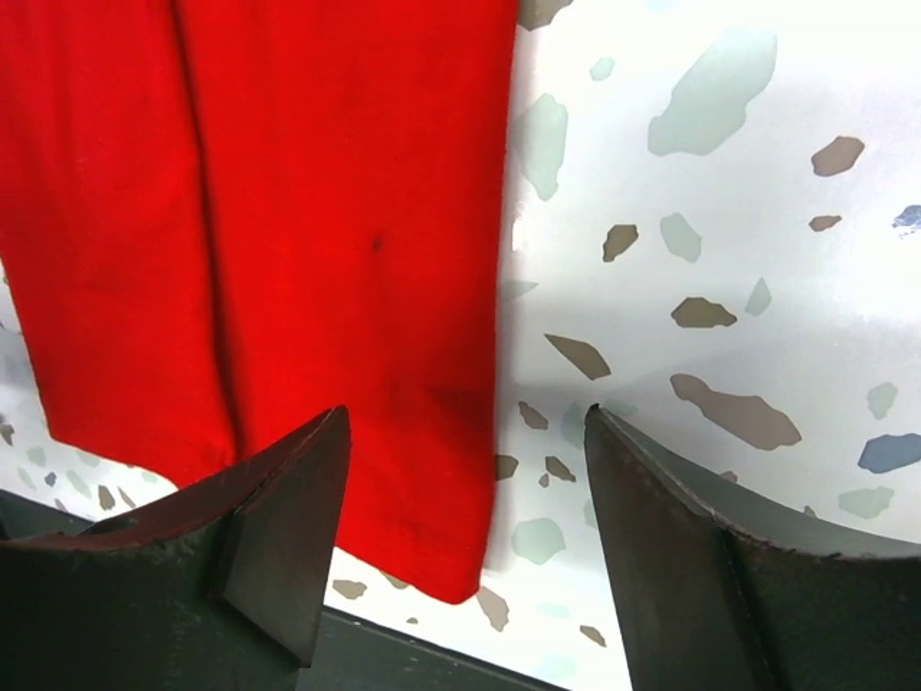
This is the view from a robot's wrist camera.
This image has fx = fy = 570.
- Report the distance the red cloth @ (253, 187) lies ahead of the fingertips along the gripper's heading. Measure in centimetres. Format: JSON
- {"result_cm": 5.8}
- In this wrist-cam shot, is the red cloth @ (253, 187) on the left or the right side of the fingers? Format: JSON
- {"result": "left"}
